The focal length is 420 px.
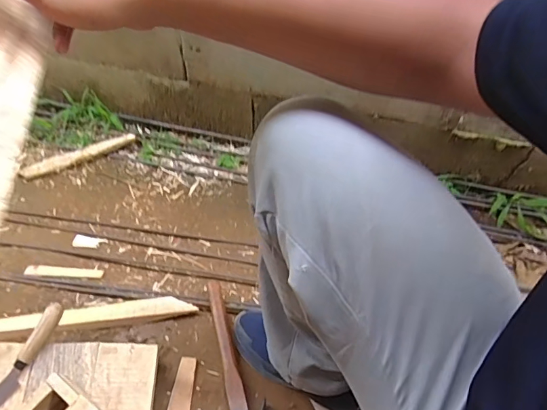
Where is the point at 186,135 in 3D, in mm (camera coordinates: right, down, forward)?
(-232, -180, 1090)

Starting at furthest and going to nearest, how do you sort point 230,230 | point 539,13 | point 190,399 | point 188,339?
point 230,230 > point 188,339 > point 190,399 > point 539,13

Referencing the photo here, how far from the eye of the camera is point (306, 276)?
37.7 centimetres

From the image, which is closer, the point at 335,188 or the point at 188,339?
the point at 335,188

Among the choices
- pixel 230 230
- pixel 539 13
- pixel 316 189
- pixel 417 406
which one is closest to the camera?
pixel 539 13

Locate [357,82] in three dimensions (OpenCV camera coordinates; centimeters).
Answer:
(7.1, -10.5, 36.4)

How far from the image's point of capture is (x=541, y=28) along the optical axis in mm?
282

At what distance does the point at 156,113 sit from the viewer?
1.068 metres

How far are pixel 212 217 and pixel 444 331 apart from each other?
65.4 cm

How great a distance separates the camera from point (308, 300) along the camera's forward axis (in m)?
0.387

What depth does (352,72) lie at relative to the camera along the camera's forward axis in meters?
0.356

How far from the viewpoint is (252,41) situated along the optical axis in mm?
342

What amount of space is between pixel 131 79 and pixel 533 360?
3.221ft

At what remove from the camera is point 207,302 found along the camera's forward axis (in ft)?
2.625

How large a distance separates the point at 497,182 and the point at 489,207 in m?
0.059

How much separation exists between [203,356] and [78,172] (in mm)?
599

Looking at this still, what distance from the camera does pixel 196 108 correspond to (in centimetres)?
102.5

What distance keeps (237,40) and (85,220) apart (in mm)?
743

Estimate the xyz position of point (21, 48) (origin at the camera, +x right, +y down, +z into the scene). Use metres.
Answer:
(-0.190, -0.117, 0.310)

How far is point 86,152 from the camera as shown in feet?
3.448

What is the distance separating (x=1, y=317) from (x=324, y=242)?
0.680m

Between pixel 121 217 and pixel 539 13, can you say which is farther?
pixel 121 217

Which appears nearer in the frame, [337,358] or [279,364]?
[337,358]
